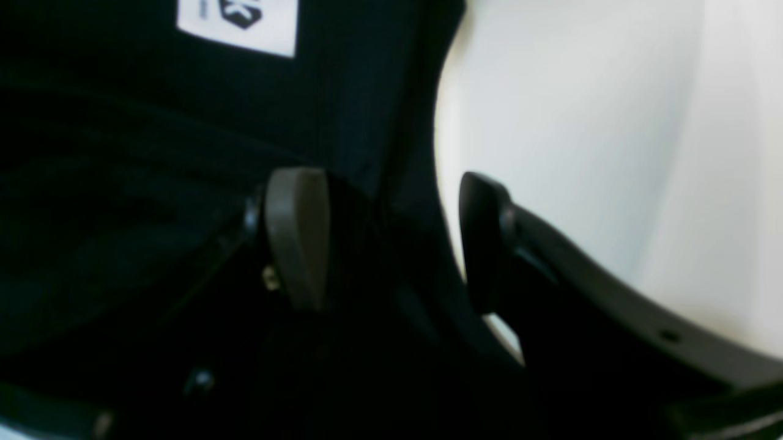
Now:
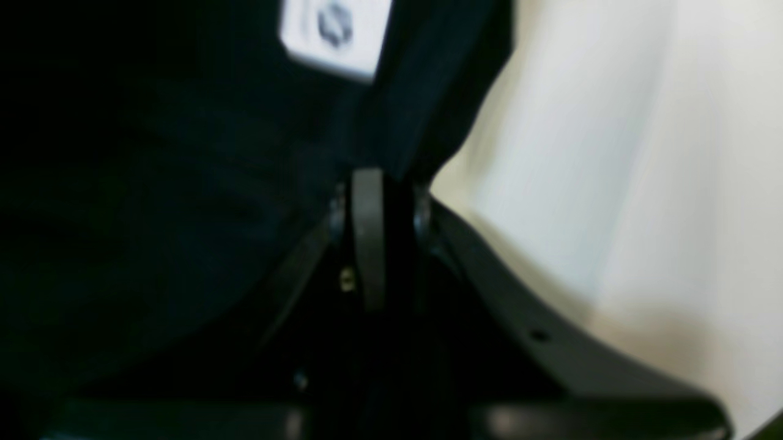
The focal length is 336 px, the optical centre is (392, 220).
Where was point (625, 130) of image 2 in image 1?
[662, 139]
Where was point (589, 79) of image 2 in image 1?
[617, 77]
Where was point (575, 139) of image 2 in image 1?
[598, 151]
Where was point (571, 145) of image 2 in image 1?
[594, 157]
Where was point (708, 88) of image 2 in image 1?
[767, 87]
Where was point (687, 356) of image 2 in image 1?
hidden
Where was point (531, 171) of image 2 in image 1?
[543, 190]
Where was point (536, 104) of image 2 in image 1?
[550, 108]
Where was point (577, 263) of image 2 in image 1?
hidden
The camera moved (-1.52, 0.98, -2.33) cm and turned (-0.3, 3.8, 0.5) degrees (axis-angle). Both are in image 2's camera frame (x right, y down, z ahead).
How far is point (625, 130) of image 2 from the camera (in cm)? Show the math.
Match in image 1: (662, 139)
Lens distortion: small
With the camera's turn undone = (662, 139) rotated by (0.3, -3.8, -0.5) degrees = (627, 139)
Parallax in y = 139 − 130 = 9 px, too small to triangulate
Depth by eye ≈ 16.2 cm
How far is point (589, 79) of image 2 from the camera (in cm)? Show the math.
Match in image 1: (617, 77)
Lens distortion: small
With the camera's turn undone = (617, 77) rotated by (0.3, -3.8, -0.5) degrees = (585, 79)
Parallax in x = 585 − 589 = -4 px, too small to triangulate
Depth by eye ≈ 15.5 cm
